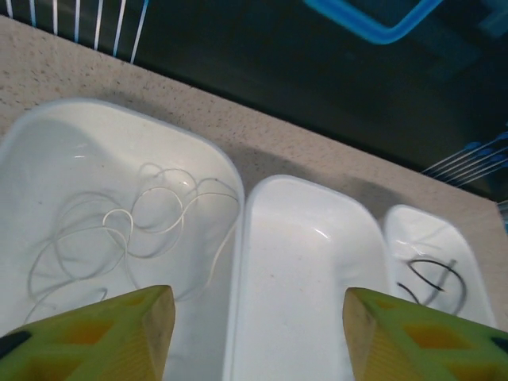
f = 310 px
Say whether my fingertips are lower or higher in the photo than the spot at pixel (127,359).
higher
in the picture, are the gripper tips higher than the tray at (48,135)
no
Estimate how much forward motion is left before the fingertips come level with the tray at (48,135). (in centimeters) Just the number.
14.4
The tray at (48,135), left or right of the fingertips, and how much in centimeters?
left 15.2
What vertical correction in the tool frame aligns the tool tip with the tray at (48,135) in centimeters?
up 0.8
